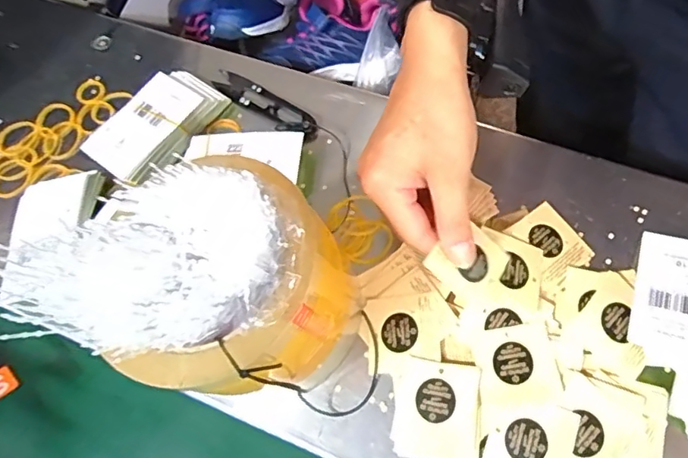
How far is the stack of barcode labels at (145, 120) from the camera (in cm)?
39.4
